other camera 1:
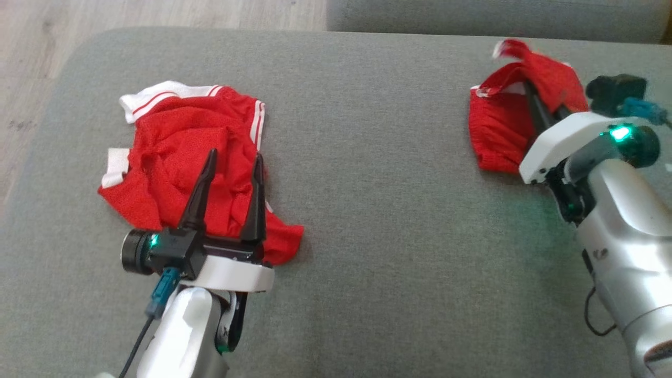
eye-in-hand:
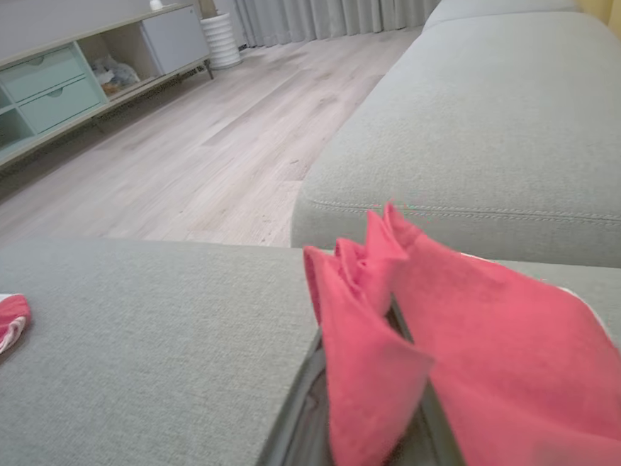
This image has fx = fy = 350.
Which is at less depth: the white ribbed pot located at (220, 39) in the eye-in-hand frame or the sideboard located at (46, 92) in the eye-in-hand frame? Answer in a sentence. Of the white ribbed pot located at (220, 39) in the eye-in-hand frame and the sideboard located at (46, 92) in the eye-in-hand frame, the one in front from the camera's view is the sideboard.
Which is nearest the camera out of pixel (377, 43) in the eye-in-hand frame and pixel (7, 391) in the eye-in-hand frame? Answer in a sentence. Comparing how far pixel (377, 43) in the eye-in-hand frame and pixel (7, 391) in the eye-in-hand frame are from the camera, the nearer is pixel (7, 391) in the eye-in-hand frame.
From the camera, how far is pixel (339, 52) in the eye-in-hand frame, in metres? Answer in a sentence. The distance between the lens and pixel (339, 52) in the eye-in-hand frame is 2.73 meters.
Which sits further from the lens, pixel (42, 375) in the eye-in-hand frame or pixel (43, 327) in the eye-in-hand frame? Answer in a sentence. Of the pair pixel (43, 327) in the eye-in-hand frame and pixel (42, 375) in the eye-in-hand frame, the one farther out is pixel (43, 327) in the eye-in-hand frame.
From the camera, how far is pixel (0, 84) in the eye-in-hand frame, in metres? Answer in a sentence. Pixel (0, 84) in the eye-in-hand frame sits 1.70 meters from the camera.
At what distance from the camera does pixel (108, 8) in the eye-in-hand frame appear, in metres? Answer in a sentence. The camera is separated from pixel (108, 8) in the eye-in-hand frame by 2.48 meters.
